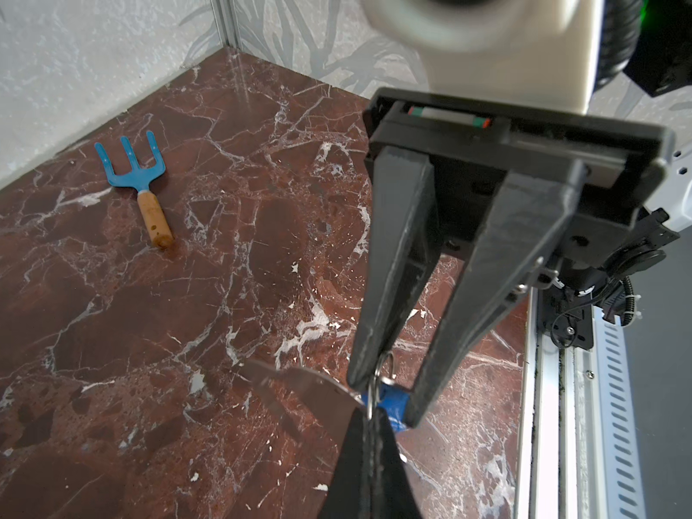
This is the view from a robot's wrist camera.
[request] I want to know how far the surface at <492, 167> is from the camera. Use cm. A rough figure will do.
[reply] 9 cm
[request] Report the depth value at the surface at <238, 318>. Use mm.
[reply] 353 mm
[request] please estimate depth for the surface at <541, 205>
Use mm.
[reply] 79 mm
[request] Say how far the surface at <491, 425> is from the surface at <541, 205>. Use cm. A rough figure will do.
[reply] 31 cm
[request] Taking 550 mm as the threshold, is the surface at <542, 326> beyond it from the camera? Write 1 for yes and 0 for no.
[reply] 0
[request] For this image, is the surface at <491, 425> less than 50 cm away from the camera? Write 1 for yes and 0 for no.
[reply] 1
